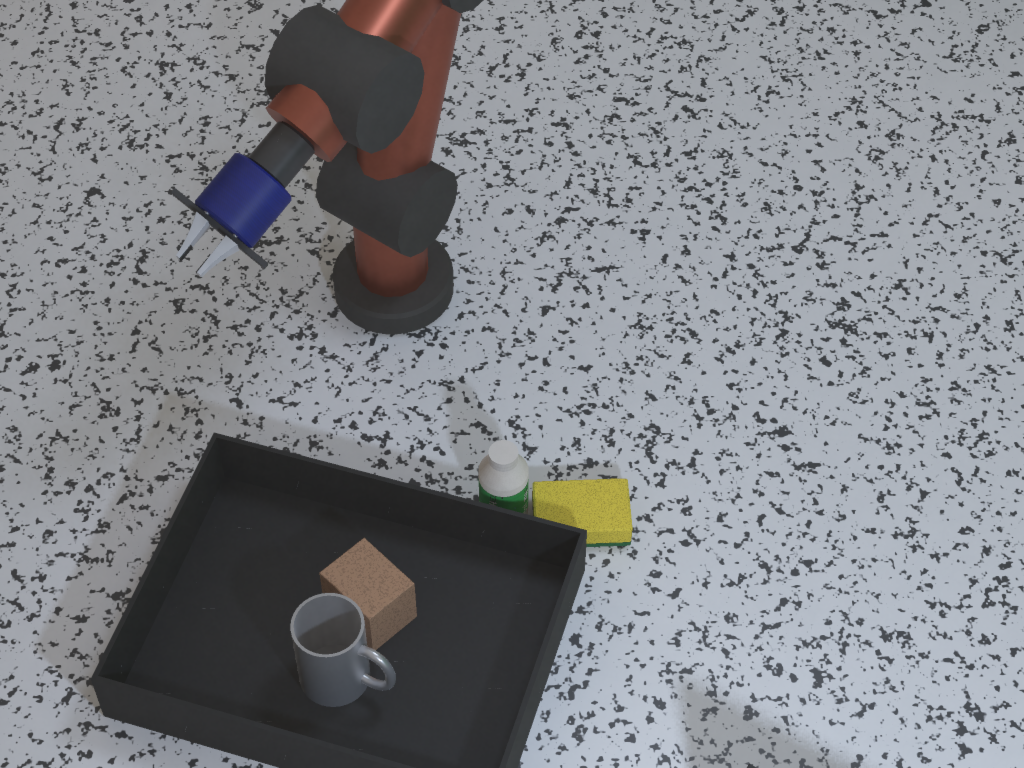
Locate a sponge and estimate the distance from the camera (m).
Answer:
(587,508), 2.023 m

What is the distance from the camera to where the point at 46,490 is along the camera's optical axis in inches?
81.66

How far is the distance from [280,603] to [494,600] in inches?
8.50

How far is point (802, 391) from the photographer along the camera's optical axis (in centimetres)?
215.3

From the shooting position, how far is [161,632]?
1967 millimetres

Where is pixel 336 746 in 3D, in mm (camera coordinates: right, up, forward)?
(-161, -334, 1812)

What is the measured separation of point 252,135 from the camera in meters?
2.39

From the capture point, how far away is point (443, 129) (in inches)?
94.25

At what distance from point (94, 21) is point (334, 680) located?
104.3cm

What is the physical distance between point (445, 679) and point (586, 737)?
150 millimetres

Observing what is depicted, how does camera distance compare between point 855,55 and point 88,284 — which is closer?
point 88,284

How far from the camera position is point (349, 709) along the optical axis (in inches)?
75.42

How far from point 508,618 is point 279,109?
0.55m

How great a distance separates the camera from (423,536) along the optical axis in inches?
80.16

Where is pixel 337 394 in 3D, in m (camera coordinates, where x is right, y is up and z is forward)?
(-0.191, -0.011, 2.151)

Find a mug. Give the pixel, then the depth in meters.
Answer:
[332, 634], 1.938 meters

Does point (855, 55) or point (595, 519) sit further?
point (855, 55)

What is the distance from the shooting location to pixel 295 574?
6.589 feet

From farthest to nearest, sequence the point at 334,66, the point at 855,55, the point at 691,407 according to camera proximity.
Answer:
the point at 855,55 → the point at 691,407 → the point at 334,66
